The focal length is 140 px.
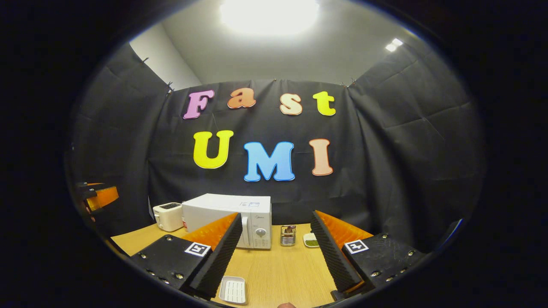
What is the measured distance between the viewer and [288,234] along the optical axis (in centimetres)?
53.9

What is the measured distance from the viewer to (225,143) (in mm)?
937

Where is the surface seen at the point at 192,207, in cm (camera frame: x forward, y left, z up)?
(48.3, 36.3, -25.3)

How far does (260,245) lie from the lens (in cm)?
48.2

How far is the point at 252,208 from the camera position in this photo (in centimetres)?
53.8

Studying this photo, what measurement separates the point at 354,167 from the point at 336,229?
96.5 centimetres

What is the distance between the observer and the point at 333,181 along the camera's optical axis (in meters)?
0.910

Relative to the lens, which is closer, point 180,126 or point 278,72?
point 180,126

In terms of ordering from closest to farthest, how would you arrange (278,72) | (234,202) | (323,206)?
(234,202), (323,206), (278,72)

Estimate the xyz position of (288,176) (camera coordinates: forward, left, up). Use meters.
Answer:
(0.918, -0.090, -0.151)

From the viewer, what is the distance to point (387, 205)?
2.045 feet

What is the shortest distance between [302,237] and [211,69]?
291.7 centimetres

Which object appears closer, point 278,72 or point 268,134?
point 268,134

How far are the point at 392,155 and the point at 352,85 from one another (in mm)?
835

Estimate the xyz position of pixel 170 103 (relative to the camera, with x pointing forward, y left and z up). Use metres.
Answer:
(0.957, 1.037, 0.598)

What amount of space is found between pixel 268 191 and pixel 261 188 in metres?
0.047

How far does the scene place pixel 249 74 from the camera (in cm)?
210.7

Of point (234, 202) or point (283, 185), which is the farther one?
point (283, 185)

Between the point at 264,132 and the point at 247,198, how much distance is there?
525 mm

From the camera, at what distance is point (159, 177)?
833 mm

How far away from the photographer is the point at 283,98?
1.026 meters

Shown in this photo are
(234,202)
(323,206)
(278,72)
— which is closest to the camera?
(234,202)

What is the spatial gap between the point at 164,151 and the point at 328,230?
1.263 meters
